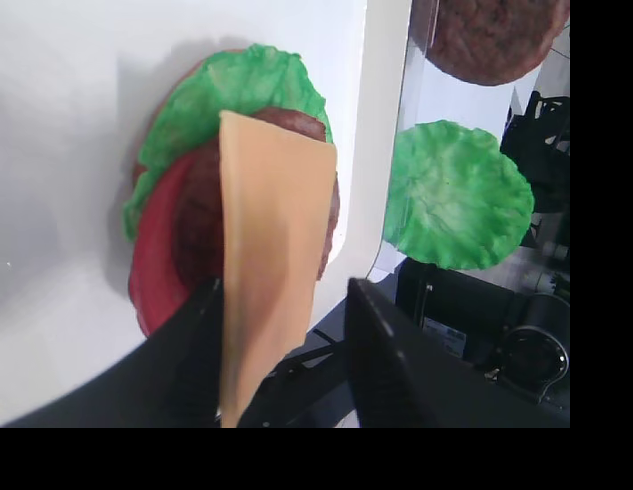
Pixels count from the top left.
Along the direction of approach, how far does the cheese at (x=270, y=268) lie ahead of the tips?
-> 14 millimetres.
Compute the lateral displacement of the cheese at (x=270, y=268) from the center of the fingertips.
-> 5 millimetres left.
